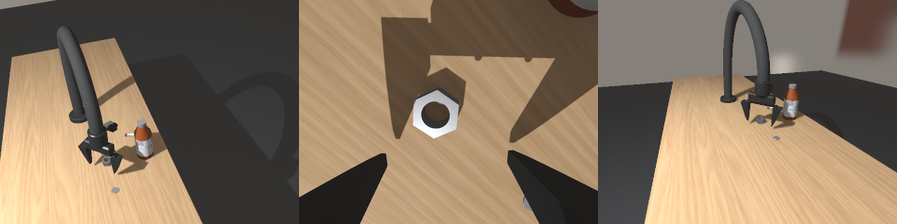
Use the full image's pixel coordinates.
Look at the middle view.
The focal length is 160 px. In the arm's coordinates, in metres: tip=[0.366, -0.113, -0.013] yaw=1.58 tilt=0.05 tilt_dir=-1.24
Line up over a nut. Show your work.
Nut: pixel (431, 124)
Spot straight below the gripper: (448, 148)
Error right in the picture ≈ -0.012 m
Error up in the picture ≈ 0.026 m
Picture right, in the arm's axes = (cos(yaw), sin(yaw)) = (cos(1.58), sin(1.58)) = (-0.009, 1.000)
Picture up, in the arm's axes = (-sin(yaw), cos(yaw)) = (-1.000, -0.009)
Move = error right × picture right + error up × picture up = -0.012 × (-0.009, 1.000) + 0.026 × (-1.000, -0.009) = (-0.026, -0.012) m
Target = tip + move = (0.366, -0.113) + (-0.026, -0.012) = (0.340, -0.125) m
Distance to move = √((-0.026)² + (-0.012)²) = 0.029 m
Lined up before the move (within 0.02 m)? 0.029 ≥ 0.02, so no
